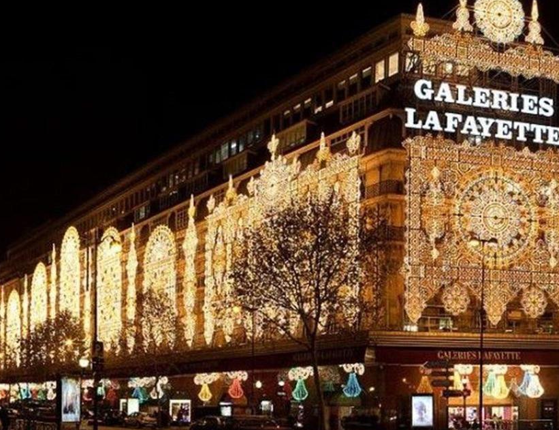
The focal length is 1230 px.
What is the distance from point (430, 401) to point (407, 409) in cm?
299

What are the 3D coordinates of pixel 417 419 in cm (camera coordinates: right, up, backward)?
(800, -1182, -7115)

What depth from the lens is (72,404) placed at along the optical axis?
6626 centimetres

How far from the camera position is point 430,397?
7151cm

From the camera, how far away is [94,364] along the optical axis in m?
64.6

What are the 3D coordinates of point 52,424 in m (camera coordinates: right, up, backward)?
(-14.12, -13.02, -76.56)

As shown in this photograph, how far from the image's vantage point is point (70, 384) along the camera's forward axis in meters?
65.3

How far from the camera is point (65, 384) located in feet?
213

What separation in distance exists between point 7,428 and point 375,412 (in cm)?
2320

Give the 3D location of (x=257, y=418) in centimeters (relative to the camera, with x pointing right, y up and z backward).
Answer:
(-146, -1317, -7988)

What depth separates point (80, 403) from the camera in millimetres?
66316

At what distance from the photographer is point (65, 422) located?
65705 mm

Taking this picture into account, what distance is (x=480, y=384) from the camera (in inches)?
2988

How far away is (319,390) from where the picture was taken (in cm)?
7832
